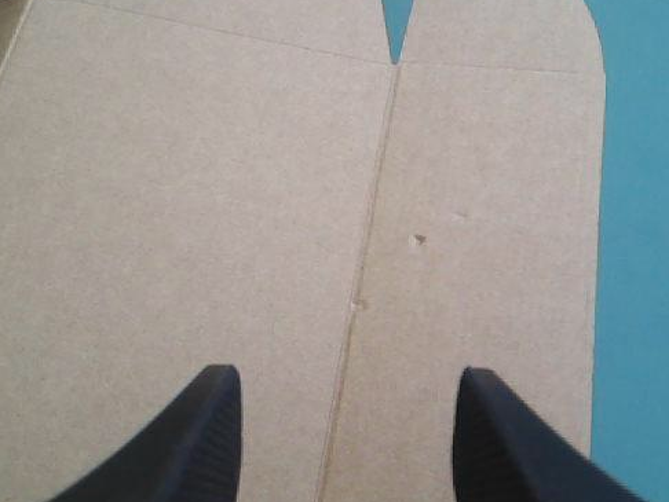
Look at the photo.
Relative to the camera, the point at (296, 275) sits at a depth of 301 mm.
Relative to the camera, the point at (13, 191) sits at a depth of 316 mm.
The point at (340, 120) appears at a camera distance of 330 mm.
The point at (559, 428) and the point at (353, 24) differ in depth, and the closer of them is the point at (559, 428).
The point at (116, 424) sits 281 mm from the camera.
